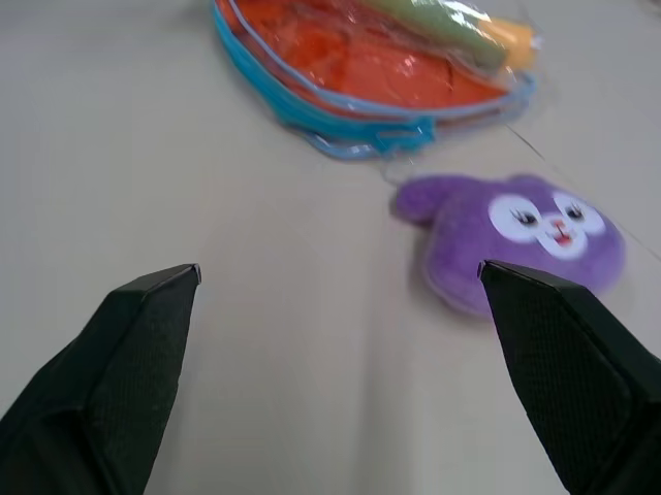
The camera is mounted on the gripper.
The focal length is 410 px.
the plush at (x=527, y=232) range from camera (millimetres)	195
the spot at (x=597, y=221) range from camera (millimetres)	204
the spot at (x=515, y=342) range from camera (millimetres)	85
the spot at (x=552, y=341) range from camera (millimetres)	72
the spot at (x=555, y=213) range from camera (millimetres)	203
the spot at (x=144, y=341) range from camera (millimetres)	70
